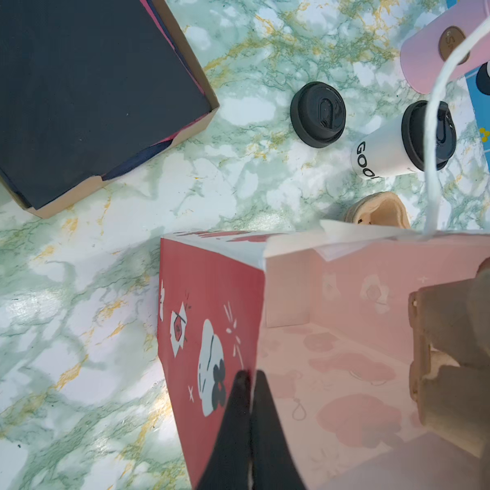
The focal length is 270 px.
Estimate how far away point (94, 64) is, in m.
0.263
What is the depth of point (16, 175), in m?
0.231
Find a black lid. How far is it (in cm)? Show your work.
Pixel: (317, 103)
Opposite edges: (290, 114), (345, 114)
Size in the image = 345 − 290 = 55 px
Physical size ≈ 8.4 cm
Distance from the camera = focal length × physical size ÷ size in the image = 270 × 8.4 ÷ 55 = 41.2 cm
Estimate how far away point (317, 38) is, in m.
0.442
